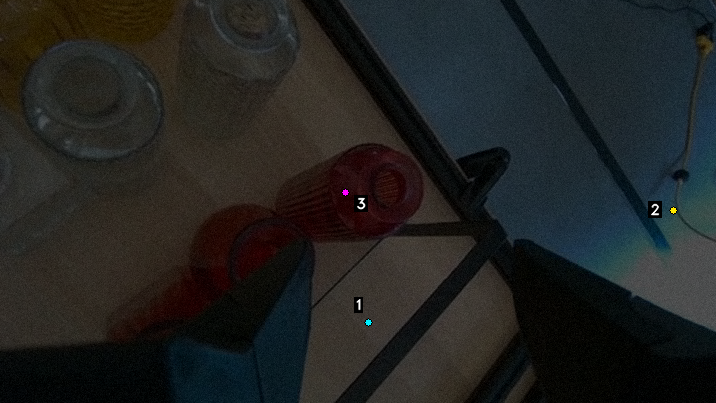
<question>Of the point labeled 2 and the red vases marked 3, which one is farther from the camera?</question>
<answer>The point labeled 2</answer>
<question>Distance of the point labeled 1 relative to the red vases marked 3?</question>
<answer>~0.21 meters</answer>
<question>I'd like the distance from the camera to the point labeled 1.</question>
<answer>~0.39 meters</answer>
